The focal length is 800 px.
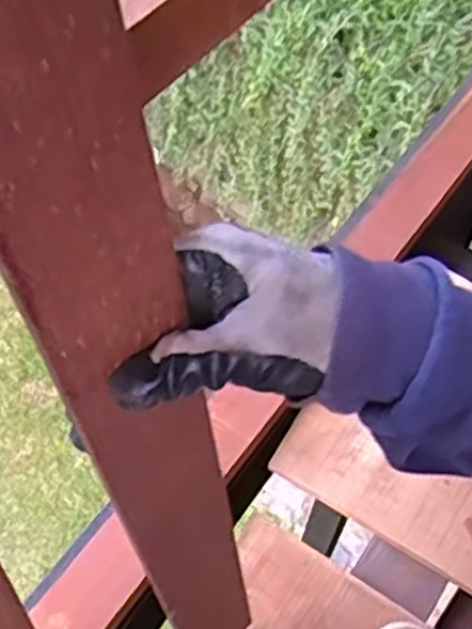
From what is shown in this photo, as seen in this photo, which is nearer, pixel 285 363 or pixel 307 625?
pixel 285 363

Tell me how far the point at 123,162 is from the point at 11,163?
0.043m

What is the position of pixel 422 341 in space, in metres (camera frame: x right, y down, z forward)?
(0.080, 0.012, 0.347)

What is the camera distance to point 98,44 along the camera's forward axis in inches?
9.33

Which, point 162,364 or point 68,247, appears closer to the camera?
point 68,247

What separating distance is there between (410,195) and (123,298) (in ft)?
3.024

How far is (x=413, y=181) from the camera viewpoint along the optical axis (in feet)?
3.842

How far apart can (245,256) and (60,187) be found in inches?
4.23

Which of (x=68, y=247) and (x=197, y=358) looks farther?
(x=197, y=358)

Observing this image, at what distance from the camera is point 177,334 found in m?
0.335

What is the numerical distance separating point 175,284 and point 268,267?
0.040 m

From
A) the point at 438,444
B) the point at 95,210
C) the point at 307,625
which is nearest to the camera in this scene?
the point at 95,210

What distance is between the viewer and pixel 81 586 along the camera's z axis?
76.7cm

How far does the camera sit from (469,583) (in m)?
0.853

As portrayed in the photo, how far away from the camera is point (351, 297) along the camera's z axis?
0.343 metres

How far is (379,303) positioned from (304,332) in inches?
1.42

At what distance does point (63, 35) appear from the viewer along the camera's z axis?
0.738 feet

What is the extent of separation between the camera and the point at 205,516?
50.0 centimetres

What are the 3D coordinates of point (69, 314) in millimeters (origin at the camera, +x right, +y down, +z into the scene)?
(-61, 0, 292)

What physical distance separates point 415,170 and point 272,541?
590 millimetres

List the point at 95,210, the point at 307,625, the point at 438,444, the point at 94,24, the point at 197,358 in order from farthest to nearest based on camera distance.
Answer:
the point at 307,625 → the point at 438,444 → the point at 197,358 → the point at 95,210 → the point at 94,24

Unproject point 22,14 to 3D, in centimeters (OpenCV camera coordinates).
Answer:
(-5.6, -7.8, 21.4)

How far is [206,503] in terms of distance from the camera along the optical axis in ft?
1.601
